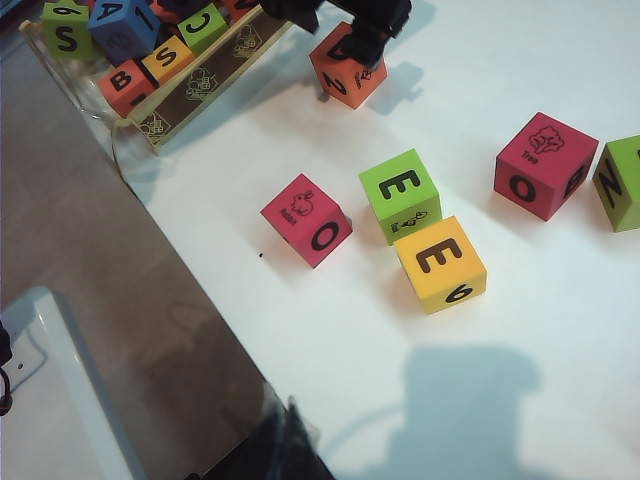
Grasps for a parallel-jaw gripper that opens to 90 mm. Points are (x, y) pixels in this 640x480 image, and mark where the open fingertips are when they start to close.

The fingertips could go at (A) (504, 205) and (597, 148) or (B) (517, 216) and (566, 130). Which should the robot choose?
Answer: B

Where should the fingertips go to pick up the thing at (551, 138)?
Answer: [[488, 154], [580, 212]]

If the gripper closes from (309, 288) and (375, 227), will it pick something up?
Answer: No

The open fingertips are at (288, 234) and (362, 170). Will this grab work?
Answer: No

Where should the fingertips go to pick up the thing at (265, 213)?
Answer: [[279, 252], [338, 196]]

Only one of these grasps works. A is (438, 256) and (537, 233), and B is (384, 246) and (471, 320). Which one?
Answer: B

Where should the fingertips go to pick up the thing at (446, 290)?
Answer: [[396, 289], [484, 252]]

